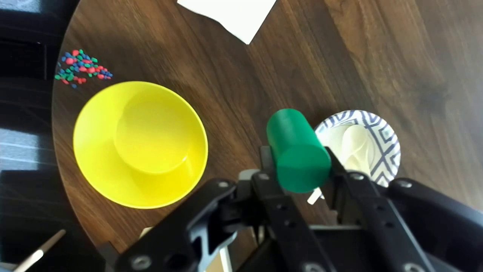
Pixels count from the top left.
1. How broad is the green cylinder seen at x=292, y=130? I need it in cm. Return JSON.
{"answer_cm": 2.5}
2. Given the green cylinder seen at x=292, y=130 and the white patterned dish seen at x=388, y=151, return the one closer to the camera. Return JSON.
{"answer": "green cylinder"}
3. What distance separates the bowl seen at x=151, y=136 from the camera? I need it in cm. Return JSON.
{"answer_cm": 43.1}
